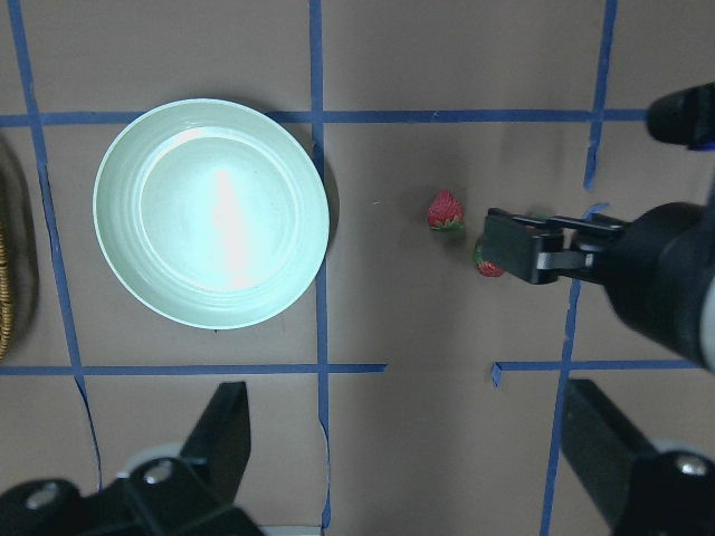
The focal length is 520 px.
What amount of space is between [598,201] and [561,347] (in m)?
0.145

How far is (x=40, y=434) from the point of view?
52.7 cm

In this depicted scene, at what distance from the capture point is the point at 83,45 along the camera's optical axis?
0.423m

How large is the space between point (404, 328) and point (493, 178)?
161 mm

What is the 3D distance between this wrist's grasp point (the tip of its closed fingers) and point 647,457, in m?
0.069

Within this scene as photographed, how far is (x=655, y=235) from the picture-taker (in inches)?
9.72

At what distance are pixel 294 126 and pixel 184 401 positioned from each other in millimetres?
289

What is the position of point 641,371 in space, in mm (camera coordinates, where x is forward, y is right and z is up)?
(518, 273, -105)

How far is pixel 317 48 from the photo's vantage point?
0.427 m

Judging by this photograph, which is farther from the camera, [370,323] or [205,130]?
[370,323]

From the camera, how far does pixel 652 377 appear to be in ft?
1.707

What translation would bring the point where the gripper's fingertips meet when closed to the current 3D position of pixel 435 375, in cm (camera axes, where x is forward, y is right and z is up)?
(35.5, 5.6, -6.9)

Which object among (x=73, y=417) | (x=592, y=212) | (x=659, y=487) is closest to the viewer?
(x=659, y=487)

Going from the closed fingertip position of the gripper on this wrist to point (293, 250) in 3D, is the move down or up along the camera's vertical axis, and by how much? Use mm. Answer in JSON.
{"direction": "up", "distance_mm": 52}

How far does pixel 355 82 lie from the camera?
1.425ft

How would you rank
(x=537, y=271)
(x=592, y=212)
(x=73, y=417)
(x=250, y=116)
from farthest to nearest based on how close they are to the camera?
(x=73, y=417)
(x=592, y=212)
(x=250, y=116)
(x=537, y=271)

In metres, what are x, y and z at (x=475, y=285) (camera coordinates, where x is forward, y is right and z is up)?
(0.488, 0.101, -0.018)

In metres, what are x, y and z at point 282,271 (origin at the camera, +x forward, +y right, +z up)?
(0.470, -0.076, -0.005)

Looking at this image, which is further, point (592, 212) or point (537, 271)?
point (592, 212)

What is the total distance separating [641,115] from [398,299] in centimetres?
26.5

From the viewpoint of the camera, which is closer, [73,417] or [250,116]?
[250,116]

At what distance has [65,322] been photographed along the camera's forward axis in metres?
0.491

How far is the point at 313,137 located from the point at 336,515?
1.299 ft

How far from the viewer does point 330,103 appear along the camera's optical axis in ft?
1.440

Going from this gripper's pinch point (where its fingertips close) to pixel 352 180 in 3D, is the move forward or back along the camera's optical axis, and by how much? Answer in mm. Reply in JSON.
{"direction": "forward", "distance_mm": 299}

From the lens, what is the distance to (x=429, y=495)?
556mm

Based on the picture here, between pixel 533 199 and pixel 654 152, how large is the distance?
111 mm
